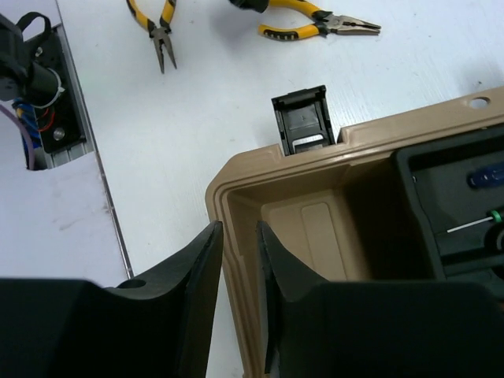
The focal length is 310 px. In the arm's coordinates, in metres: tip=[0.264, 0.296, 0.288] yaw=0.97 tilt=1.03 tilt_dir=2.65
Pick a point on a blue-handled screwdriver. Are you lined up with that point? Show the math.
Blue-handled screwdriver: at (484, 177)
Spot straight below the gripper: (281, 233)
Error right in the picture ~ 0.184 m
Error up in the picture ~ 0.047 m
Picture right, in the arm's axes = (cos(yaw), sin(yaw)) = (cos(0.97), sin(0.97)) = (0.565, 0.825)
Picture up, in the arm's axes = (-sin(yaw), cos(yaw)) = (-0.825, 0.565)
Move = error right * picture right + error up * picture up = 0.184 * (0.565, 0.825) + 0.047 * (-0.825, 0.565) = (0.065, 0.178) m
Target = tip + move = (0.264, 0.296) + (0.065, 0.178) = (0.329, 0.474) m
Length of the move = sqrt(0.065**2 + 0.178**2) = 0.189 m
Lined up (within 0.02 m)? 0.189 >= 0.02, so no
